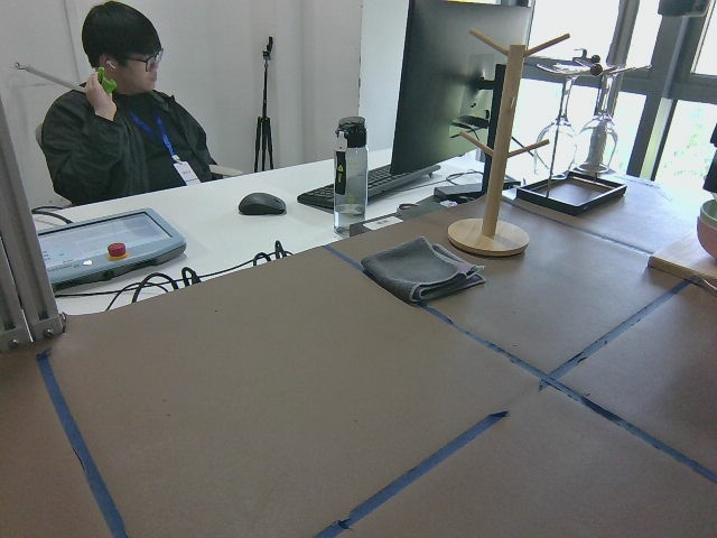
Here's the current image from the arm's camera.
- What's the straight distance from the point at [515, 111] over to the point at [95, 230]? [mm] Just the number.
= 797
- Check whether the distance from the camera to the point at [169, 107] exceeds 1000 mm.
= yes
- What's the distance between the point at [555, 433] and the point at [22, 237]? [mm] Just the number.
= 542
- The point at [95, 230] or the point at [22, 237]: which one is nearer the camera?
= point at [22, 237]
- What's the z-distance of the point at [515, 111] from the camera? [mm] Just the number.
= 761
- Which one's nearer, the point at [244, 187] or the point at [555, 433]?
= point at [555, 433]
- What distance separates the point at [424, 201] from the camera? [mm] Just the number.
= 1281
